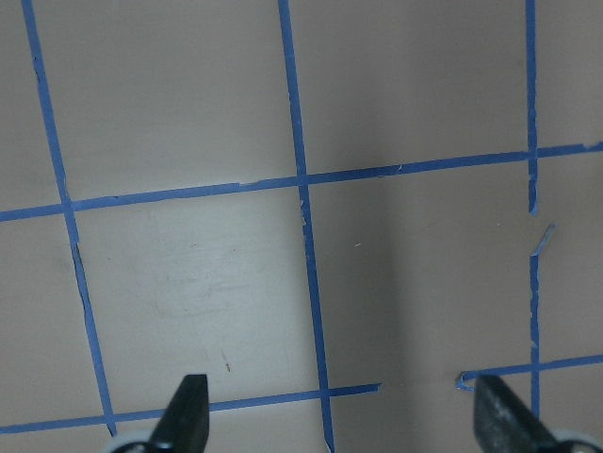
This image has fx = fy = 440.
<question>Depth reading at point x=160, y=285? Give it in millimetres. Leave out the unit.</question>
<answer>464</answer>
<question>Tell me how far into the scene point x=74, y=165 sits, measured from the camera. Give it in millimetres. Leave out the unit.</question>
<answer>439</answer>
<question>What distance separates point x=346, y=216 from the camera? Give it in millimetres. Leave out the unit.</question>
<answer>459</answer>
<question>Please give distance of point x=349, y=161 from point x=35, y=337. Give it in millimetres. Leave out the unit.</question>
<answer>383</answer>
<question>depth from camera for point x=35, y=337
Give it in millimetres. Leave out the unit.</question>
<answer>468</answer>
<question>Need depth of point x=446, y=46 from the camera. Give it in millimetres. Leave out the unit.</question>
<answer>433</answer>
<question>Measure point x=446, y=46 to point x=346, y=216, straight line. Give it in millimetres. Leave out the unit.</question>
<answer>195</answer>
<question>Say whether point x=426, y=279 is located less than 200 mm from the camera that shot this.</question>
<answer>No.</answer>
